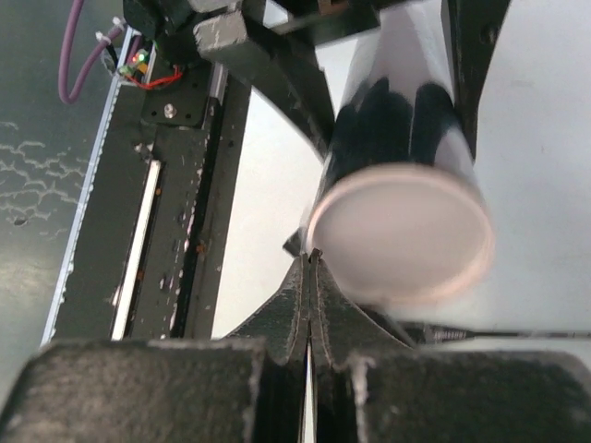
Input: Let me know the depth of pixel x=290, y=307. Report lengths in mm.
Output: 96 millimetres
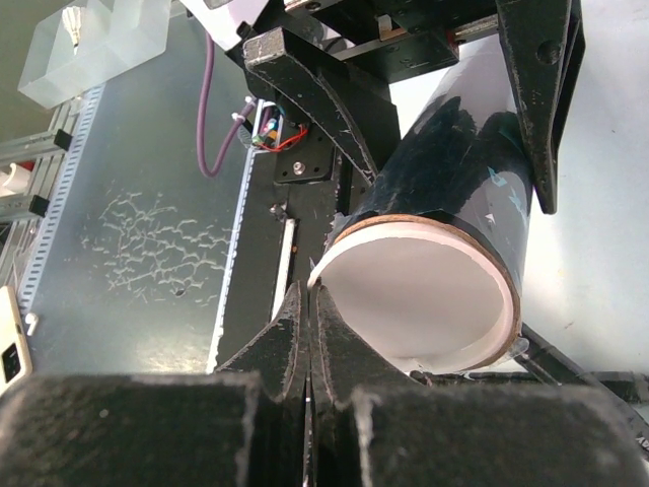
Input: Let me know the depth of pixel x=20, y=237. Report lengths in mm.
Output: 690 millimetres
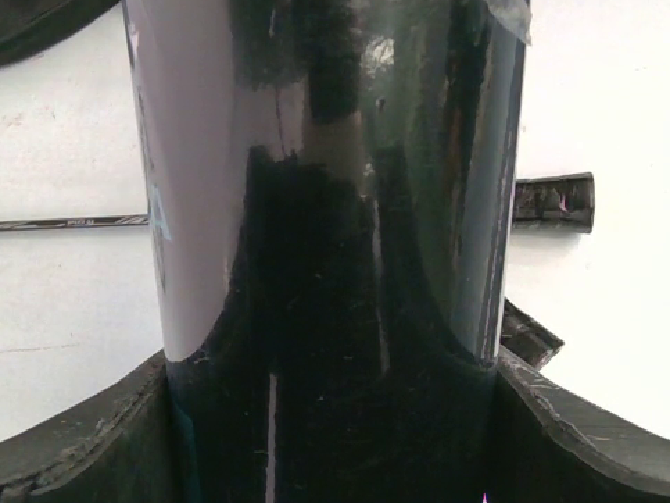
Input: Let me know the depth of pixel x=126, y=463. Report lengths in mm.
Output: 91 millimetres
